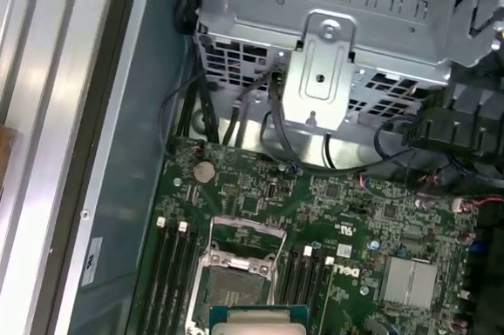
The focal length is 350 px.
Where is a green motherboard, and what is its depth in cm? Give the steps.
Location: (373, 257)
Edge pixels: (145, 255), (461, 281)
Apparent size = √((461 − 145)² + (281 − 255)²) = 317 px
True size ≈ 30.0 cm
Depth = focal length × true size ÷ apparent size = 350 × 30.0 ÷ 317 = 33.1 cm
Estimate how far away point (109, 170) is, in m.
0.189
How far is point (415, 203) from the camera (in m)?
0.329
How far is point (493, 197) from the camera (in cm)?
29.8
